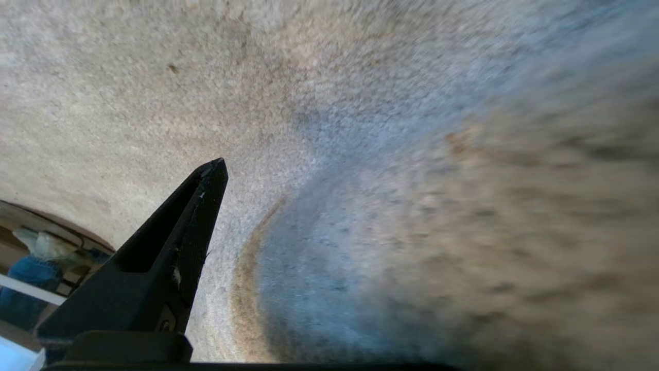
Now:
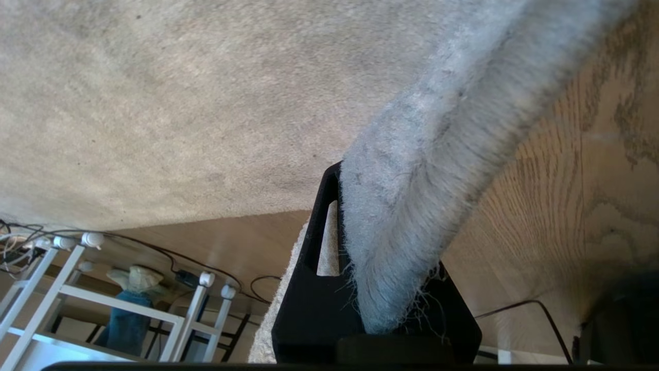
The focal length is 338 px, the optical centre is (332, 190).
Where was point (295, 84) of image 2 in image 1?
[167, 164]
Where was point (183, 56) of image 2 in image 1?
[32, 99]
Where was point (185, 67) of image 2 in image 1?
[38, 110]
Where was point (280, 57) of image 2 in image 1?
[143, 138]
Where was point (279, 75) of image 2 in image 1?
[147, 151]
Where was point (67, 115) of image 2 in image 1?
out of view
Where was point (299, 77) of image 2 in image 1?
[169, 160]
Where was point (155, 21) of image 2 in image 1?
out of view
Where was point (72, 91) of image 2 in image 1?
out of view
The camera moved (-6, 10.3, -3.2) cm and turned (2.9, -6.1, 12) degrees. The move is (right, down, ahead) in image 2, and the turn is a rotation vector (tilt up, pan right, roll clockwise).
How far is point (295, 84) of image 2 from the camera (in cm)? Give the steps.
Same point in image 1: (167, 164)
Lens distortion: small
Without the rotation = (167, 164) rotated by (-2.9, 6.1, -12) degrees = (209, 211)
Parallax in y = 211 − 84 = 127 px
Pixels from centre = 211 − 190 = 21 px
Depth = (focal length × move down − pixels from centre × move ahead) ÷ parallax = (338 × 10.3 − 21 × (-3.2)) ÷ 127 = (3481.4 − (-67.2)) ÷ 127 = 3548.6 ÷ 127 = 27.9 cm
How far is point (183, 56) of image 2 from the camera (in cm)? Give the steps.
Same point in image 1: (32, 99)
Lens distortion: small
Without the rotation = (32, 99) rotated by (-2.9, 6.1, -12) degrees = (84, 178)
Parallax in y = 178 − 56 = 122 px
Pixels from centre = 178 − 190 = -12 px
Depth = (focal length × move down − pixels from centre × move ahead) ÷ parallax = (338 × 10.3 − (-12) × (-3.2)) ÷ 122 = (3481.4 − 38.4) ÷ 122 = 3443 ÷ 122 = 28.2 cm
